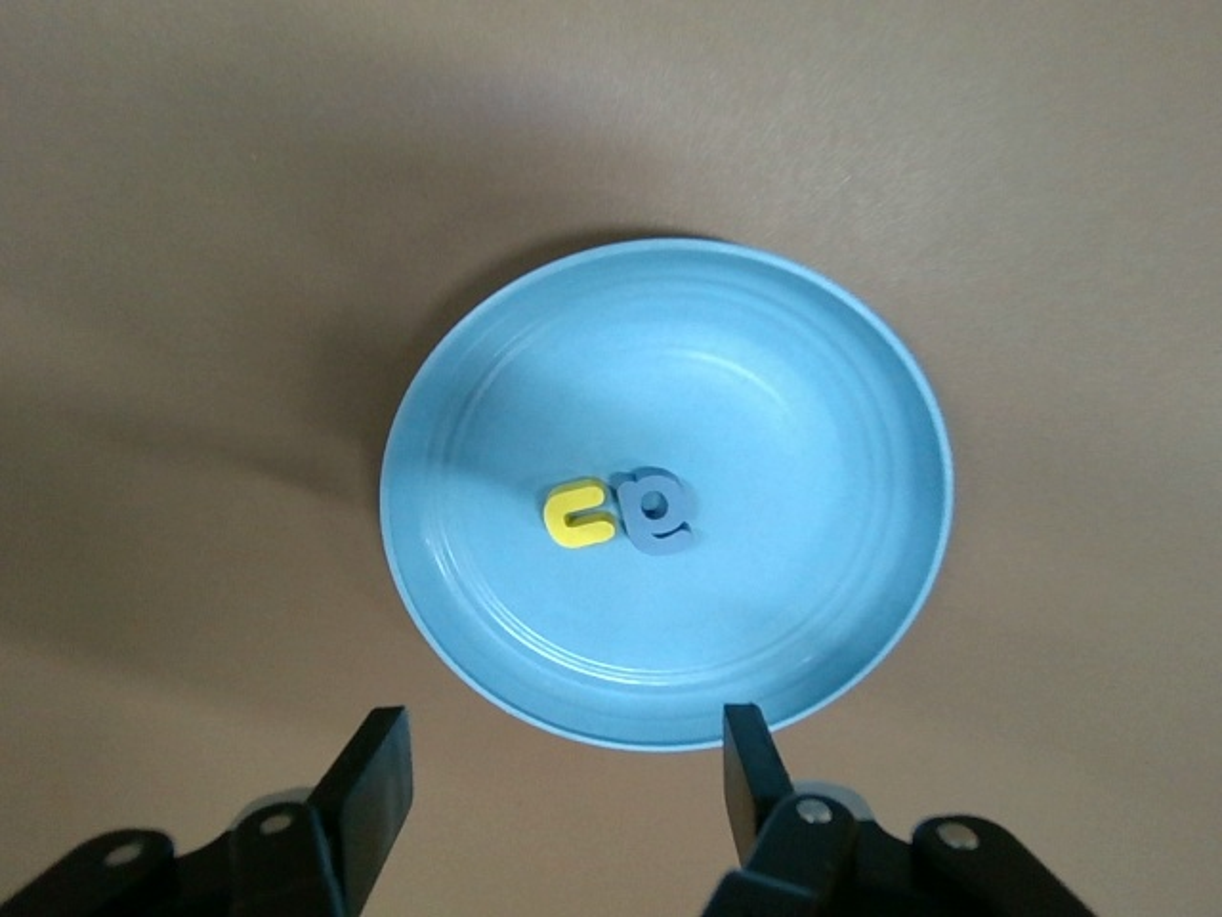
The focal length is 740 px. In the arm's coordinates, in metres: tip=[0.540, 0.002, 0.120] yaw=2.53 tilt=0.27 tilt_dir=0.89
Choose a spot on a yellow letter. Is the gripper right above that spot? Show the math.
Yellow letter: pixel (583, 495)
Going straight down, the gripper lands at: (587, 507)
Offset right in the image: about -0.001 m
Offset up in the image: about 0.004 m
Image right, in the arm's axes = (cos(yaw), sin(yaw)) = (cos(2.53), sin(2.53)) = (-0.819, 0.574)
Image up, in the arm's axes = (-sin(yaw), cos(yaw)) = (-0.574, -0.819)
Move = offset right * image right + offset up * image up = -0.001 * (-0.819, 0.574) + 0.004 * (-0.574, -0.819) = (-0.001, -0.004) m
New position = tip + move = (0.540, 0.002) + (-0.001, -0.004) = (0.539, -0.002) m
Length of the move = sqrt((-0.001)^2 + (-0.004)^2) = 0.004 m
Lined up (within 0.02 m)? 0.004 < 0.02, so yes
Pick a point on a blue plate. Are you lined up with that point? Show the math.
Blue plate: pixel (715, 363)
Going straight down, the gripper lands at: (587, 507)
Offset right in the image: about 0.045 m
Offset up in the image: about 0.052 m
Image right, in the arm's axes = (cos(yaw), sin(yaw)) = (cos(2.53), sin(2.53)) = (-0.819, 0.574)
Image up, in the arm's axes = (-sin(yaw), cos(yaw)) = (-0.574, -0.819)
Move = offset right * image right + offset up * image up = 0.045 * (-0.819, 0.574) + 0.052 * (-0.574, -0.819) = (-0.067, -0.017) m
New position = tip + move = (0.540, 0.002) + (-0.067, -0.017) = (0.473, -0.015) m
Length of the move = sqrt((-0.067)^2 + (-0.017)^2) = 0.069 m
Lined up (within 0.02 m)? 0.069 >= 0.02, so no
